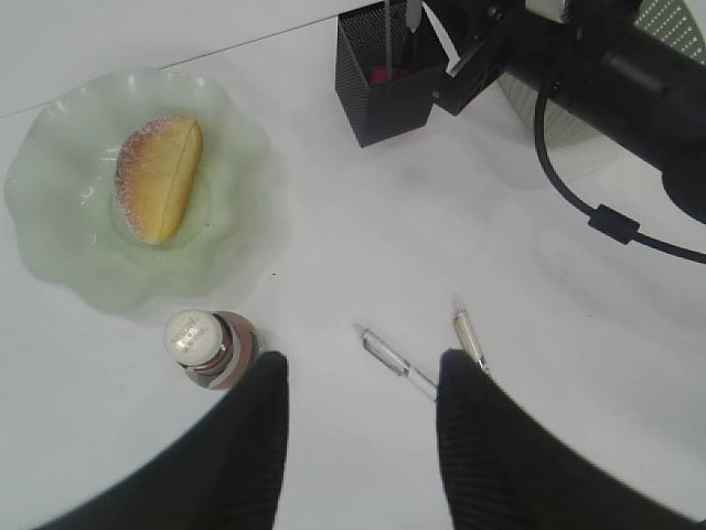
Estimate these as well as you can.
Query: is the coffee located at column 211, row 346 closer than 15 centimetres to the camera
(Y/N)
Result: N
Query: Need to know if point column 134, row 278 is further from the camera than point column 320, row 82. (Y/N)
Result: N
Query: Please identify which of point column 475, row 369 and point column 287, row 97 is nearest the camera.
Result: point column 475, row 369
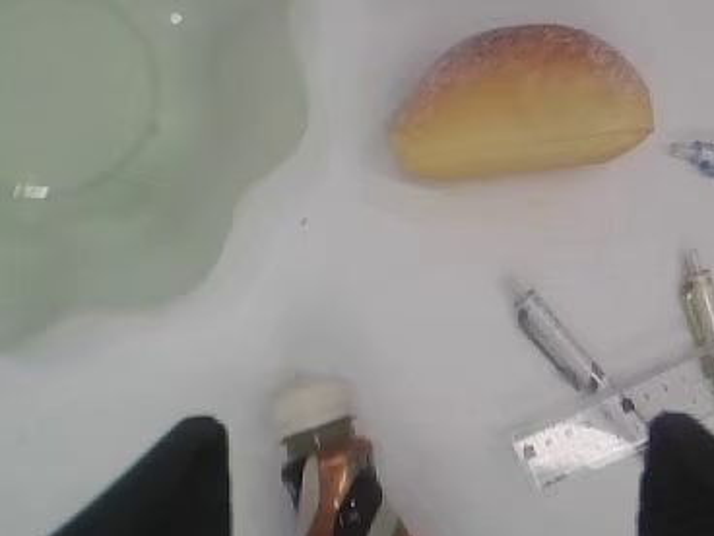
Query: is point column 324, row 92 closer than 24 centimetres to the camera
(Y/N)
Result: N
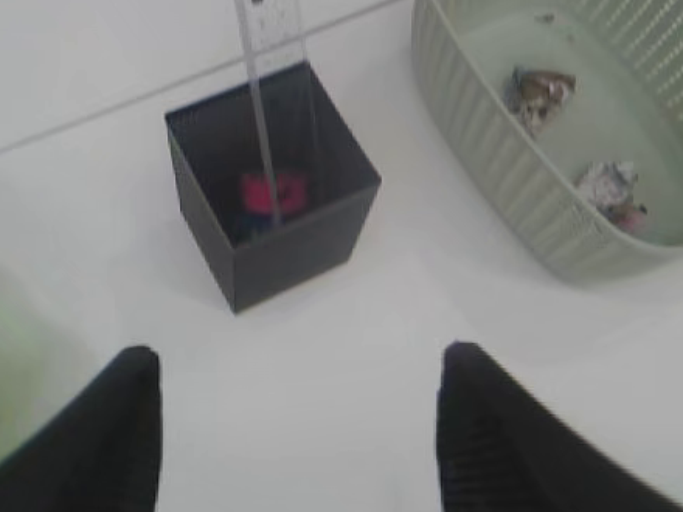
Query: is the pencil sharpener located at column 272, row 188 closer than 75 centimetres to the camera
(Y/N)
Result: Y
